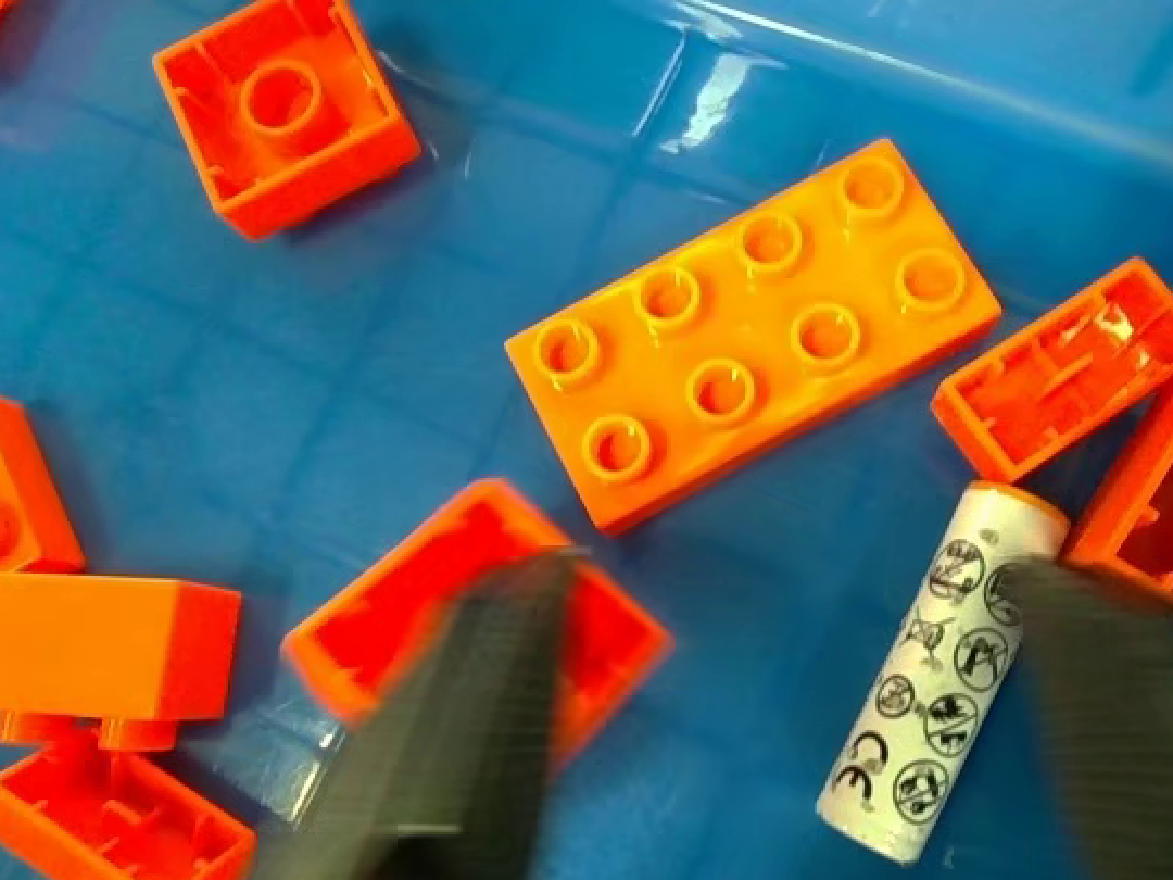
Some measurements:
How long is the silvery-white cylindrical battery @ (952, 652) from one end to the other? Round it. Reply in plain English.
It measures roughly 5 cm.
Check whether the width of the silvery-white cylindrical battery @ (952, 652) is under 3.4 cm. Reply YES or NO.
YES
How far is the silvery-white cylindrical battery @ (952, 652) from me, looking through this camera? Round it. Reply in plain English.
It's about 11 cm away.
